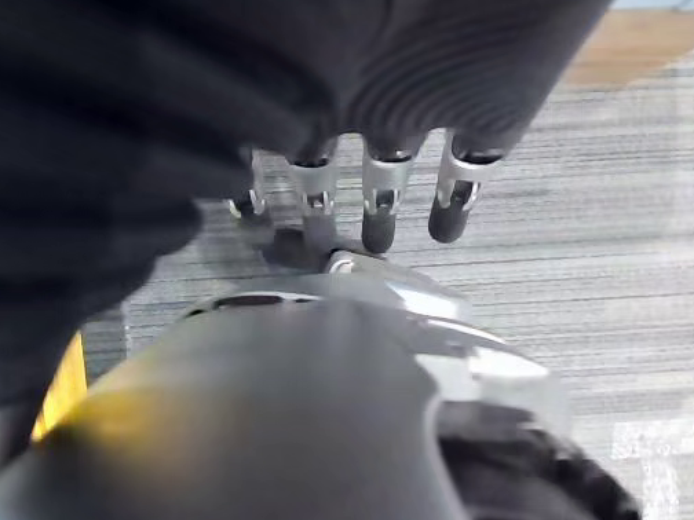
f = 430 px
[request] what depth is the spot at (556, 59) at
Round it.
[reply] 8cm.
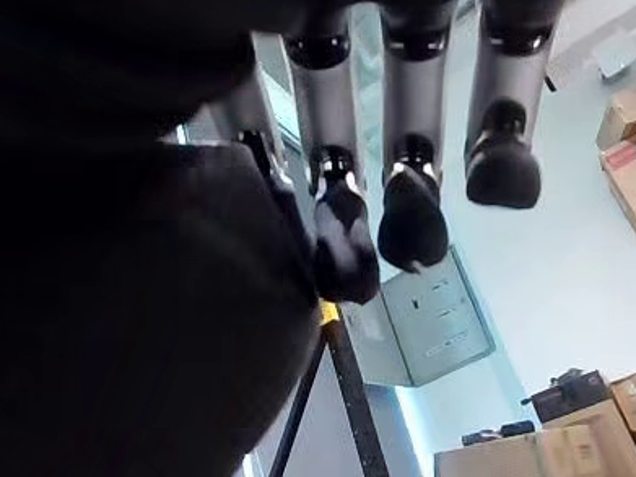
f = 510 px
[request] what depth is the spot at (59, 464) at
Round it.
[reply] 8cm.
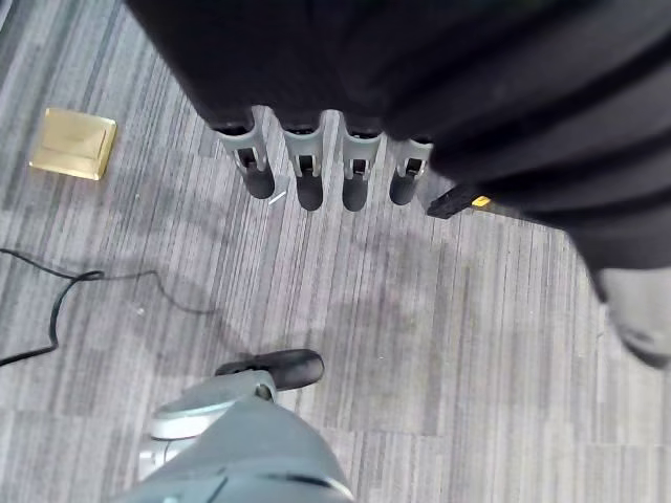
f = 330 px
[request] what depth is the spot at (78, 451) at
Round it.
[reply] 54cm.
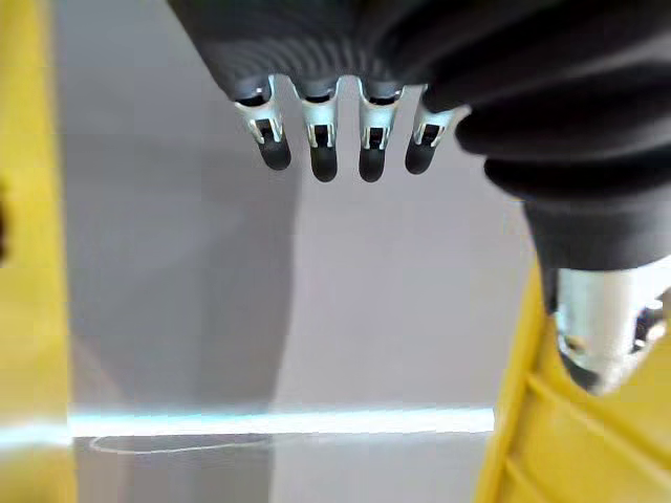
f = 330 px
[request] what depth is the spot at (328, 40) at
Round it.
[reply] 7cm.
